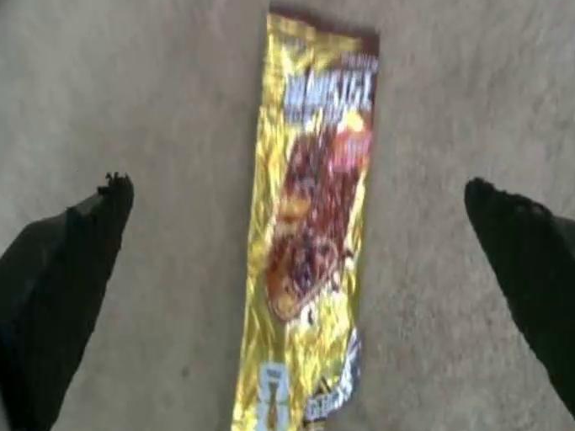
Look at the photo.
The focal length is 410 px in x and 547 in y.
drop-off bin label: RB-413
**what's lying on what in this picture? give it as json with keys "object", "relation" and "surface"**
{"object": "shiny snack packet", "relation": "on", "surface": "rough flat ground"}

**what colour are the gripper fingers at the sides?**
the gripper fingers are black.

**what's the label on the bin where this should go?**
it's RB-413

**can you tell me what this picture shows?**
a long, shiny gold and brown snack wrapper lies on a plain greyish-brown surface, with a dark gripper finger on either side.

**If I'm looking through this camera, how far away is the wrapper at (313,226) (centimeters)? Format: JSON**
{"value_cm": 25.0}

